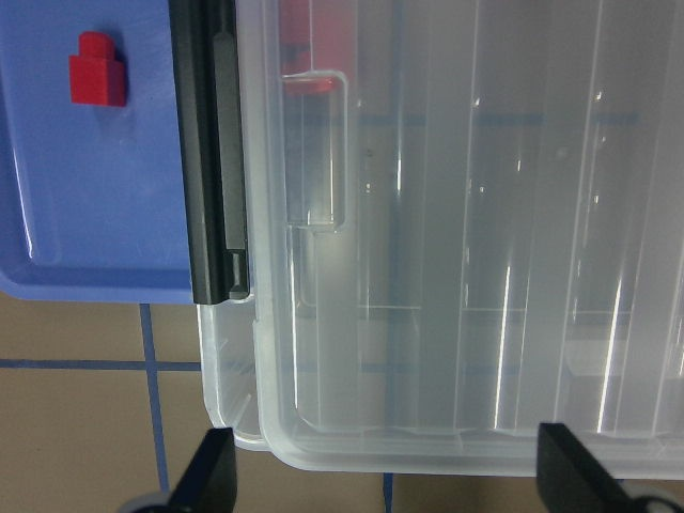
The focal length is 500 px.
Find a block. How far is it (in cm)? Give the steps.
Location: (97, 73)
Edge pixels: (97, 32), (97, 105)
Span in the image = 105 - 32 = 73 px
Physical span ≈ 5.8 cm
Depth = focal length × physical span / span in the image = 500 × 5.8 / 73 = 39.7 cm
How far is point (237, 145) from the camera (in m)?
0.273
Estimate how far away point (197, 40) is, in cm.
25.2
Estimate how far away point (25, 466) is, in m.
0.534
